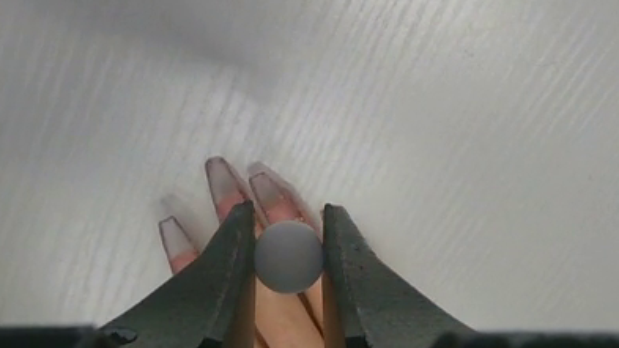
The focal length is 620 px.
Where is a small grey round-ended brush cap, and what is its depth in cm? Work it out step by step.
Position in the image: (289, 249)
Edge pixels: (288, 221), (288, 293)
Span in the image = 293 - 221 = 72 px
Real span ≈ 1.4 cm
Depth = focal length * real span / span in the image = 620 * 1.4 / 72 = 12.1 cm
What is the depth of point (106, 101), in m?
0.185
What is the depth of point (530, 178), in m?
0.217
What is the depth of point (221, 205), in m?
0.199
